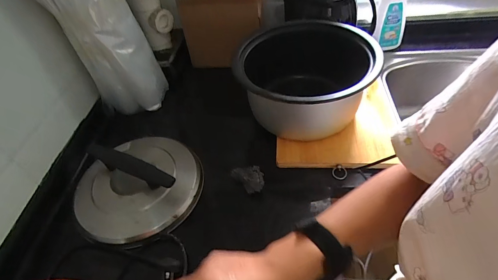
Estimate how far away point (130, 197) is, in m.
0.629
